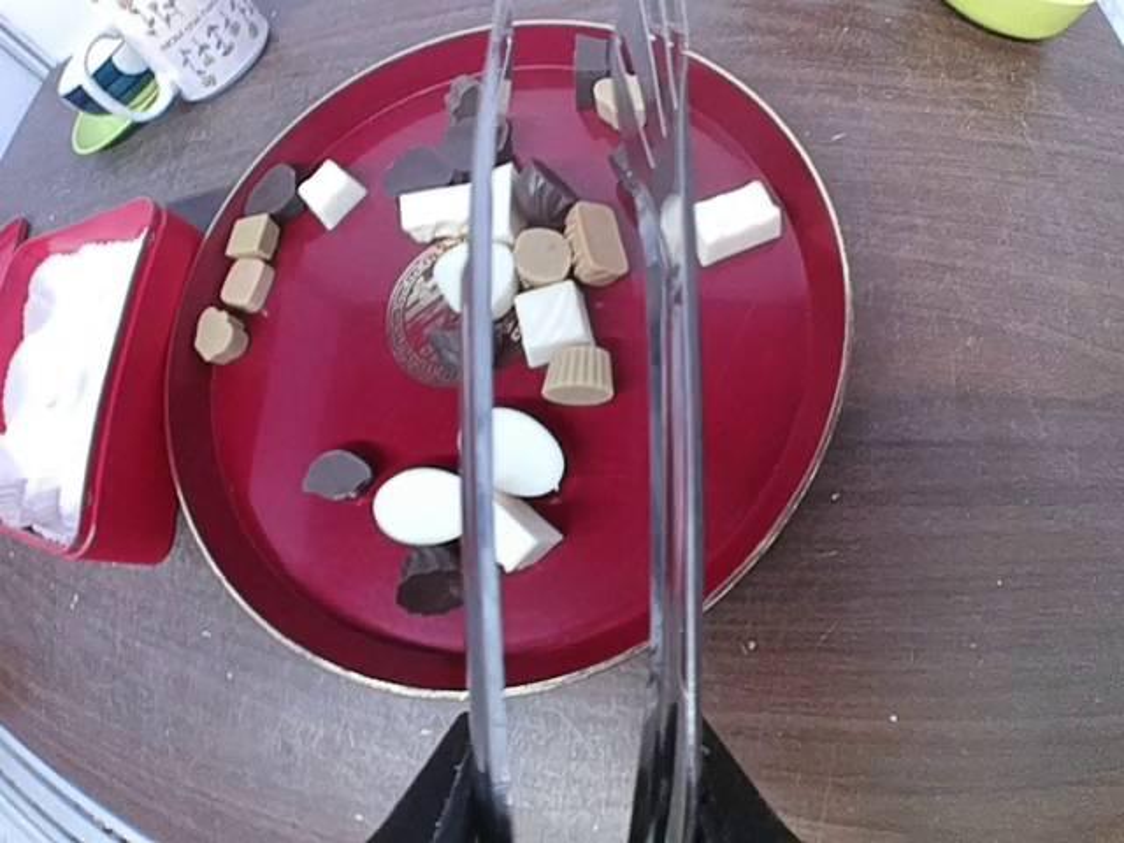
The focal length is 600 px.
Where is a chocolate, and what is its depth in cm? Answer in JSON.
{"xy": [545, 197], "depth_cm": 22.3}
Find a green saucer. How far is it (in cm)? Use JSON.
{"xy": [95, 130], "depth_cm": 36.0}
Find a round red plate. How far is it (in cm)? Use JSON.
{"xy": [318, 385], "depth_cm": 24.9}
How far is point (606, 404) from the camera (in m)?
0.22
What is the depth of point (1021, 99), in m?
0.22
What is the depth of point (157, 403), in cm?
24.1
